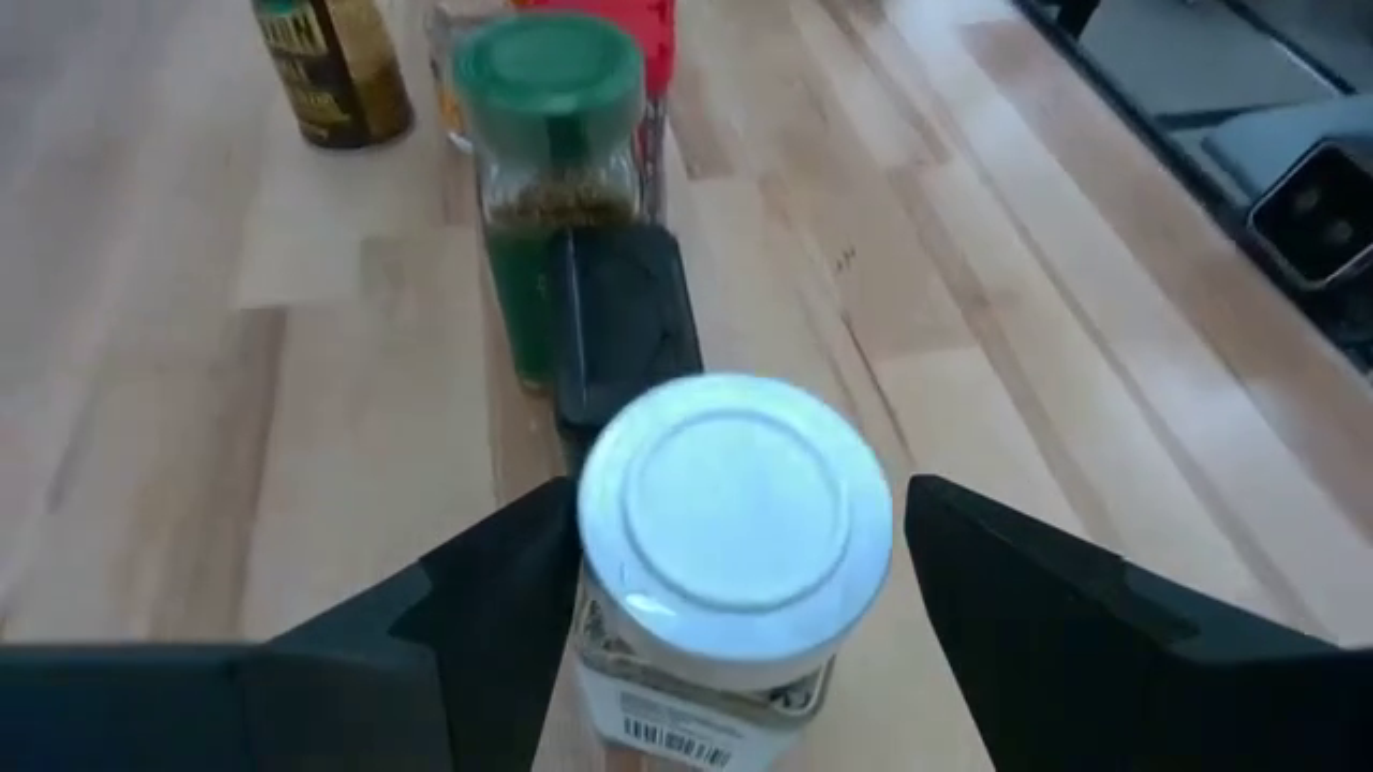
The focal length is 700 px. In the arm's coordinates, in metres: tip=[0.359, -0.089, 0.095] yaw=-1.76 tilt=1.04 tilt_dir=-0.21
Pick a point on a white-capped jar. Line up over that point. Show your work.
White-capped jar: at (736, 515)
Going straight down, the gripper lands at: (755, 513)
Offset right in the picture ≈ -0.004 m
Offset up in the picture ≈ -0.007 m
Picture right, in the arm's axes = (cos(yaw), sin(yaw)) = (cos(-1.76), sin(-1.76)) = (-0.188, -0.982)
Picture up, in the arm's axes = (-sin(yaw), cos(yaw)) = (0.982, -0.188)
Move = offset right * picture right + offset up * picture up = -0.004 * (-0.188, -0.982) + (-0.007) * (0.982, -0.188) = (-0.006, 0.005) m
New position = tip + move = (0.359, -0.089) + (-0.006, 0.005) = (0.353, -0.084) m
Distance to move = sqrt((-0.006)^2 + 0.005^2) = 0.008 m
Lined up to begin with (within 0.02 m)? 0.008 < 0.02, so yes
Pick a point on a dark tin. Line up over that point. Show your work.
Dark tin: at (623, 322)
Going straight down, the gripper lands at: (755, 513)
Offset right in the picture ≈ -0.024 m
Offset up in the picture ≈ 0.050 m
Picture right, in the arm's axes = (cos(yaw), sin(yaw)) = (cos(-1.76), sin(-1.76)) = (-0.188, -0.982)
Picture up, in the arm's axes = (-sin(yaw), cos(yaw)) = (0.982, -0.188)
Move = offset right * picture right + offset up * picture up = -0.024 * (-0.188, -0.982) + 0.050 * (0.982, -0.188) = (0.054, 0.014) m
New position = tip + move = (0.359, -0.089) + (0.054, 0.014) = (0.413, -0.075) m
Distance to move = sqrt(0.054^2 + 0.014^2) = 0.056 m
Lined up to begin with (within 0.02 m)? 0.056 >= 0.02, so no
